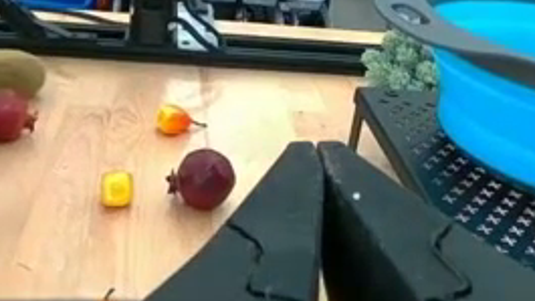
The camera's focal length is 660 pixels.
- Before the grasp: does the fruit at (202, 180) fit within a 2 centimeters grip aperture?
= no
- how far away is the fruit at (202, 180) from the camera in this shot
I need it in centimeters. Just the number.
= 51.7
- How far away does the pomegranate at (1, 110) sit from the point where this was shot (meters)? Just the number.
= 0.583
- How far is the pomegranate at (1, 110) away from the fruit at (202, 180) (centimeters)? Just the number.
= 20.2
